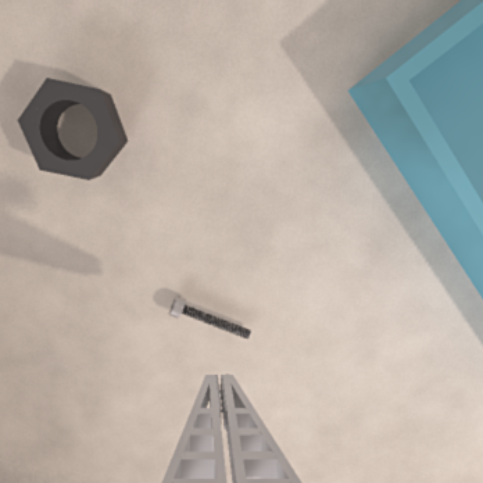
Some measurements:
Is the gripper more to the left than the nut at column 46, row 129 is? nope
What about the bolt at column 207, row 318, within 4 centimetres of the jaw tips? nope
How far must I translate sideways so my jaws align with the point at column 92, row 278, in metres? 0.065 metres left, roughly.
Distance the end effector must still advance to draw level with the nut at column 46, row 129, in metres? Something like 0.055 metres.
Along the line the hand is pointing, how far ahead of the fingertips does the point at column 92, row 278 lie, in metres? 0.067 metres more.
